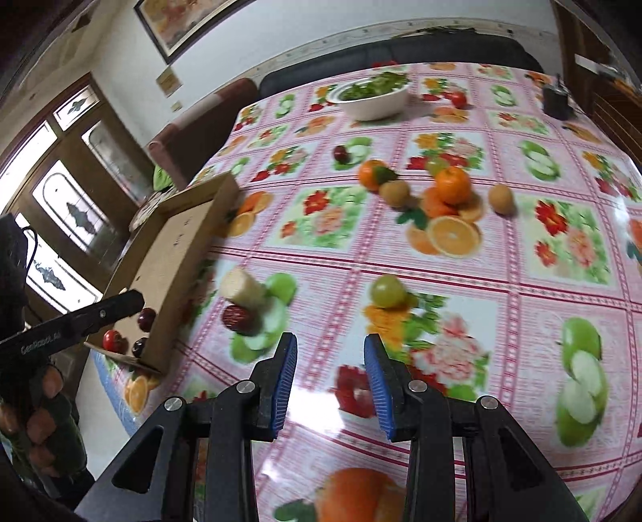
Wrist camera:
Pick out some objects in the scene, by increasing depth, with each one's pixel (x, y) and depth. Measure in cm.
1. green grape: [387, 291], 15.7 cm
2. orange tangerine: [452, 237], 18.1 cm
3. orange tangerine: [138, 395], 18.6 cm
4. orange tangerine: [472, 210], 18.8 cm
5. orange tangerine: [418, 239], 19.2 cm
6. green grape: [434, 165], 21.7 cm
7. red cherry tomato: [458, 99], 28.9 cm
8. green leafy vegetable: [386, 82], 30.0 cm
9. orange tangerine: [242, 223], 30.0 cm
10. white bowl: [380, 107], 31.0 cm
11. cardboard box: [162, 262], 31.8 cm
12. brown sofa: [183, 147], 114.3 cm

